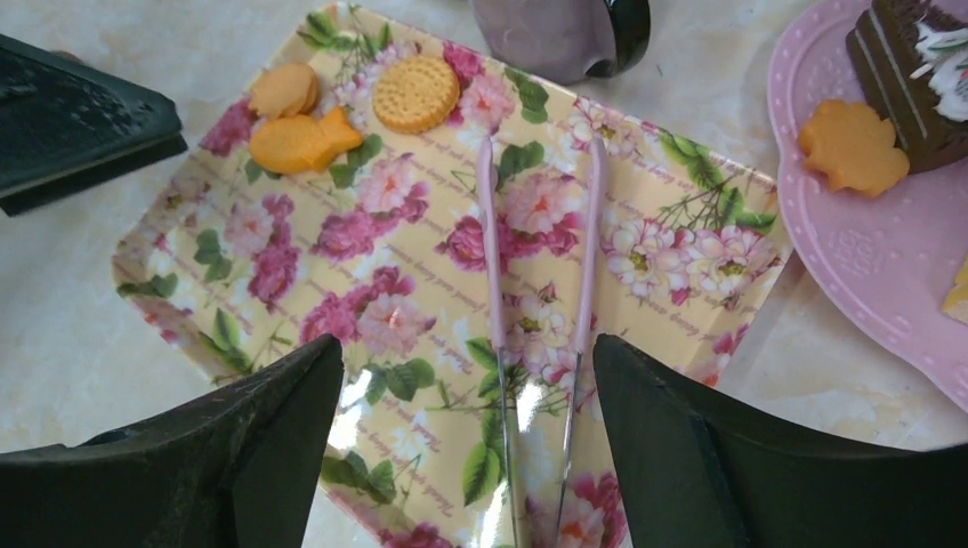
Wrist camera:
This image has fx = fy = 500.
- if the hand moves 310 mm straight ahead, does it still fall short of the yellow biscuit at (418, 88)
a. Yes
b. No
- b
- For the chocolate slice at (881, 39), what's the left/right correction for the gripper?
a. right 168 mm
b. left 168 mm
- a
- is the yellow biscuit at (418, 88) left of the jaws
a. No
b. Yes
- b
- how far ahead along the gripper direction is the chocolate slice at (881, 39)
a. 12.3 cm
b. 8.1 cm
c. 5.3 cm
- a
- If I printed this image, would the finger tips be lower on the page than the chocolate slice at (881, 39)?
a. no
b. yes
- b
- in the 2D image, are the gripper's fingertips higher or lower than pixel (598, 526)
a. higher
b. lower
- a
